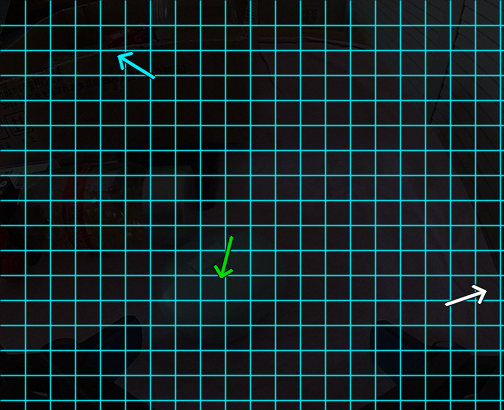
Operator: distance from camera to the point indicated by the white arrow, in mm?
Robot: 151 mm
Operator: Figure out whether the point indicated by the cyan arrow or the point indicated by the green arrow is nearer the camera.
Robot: the point indicated by the green arrow
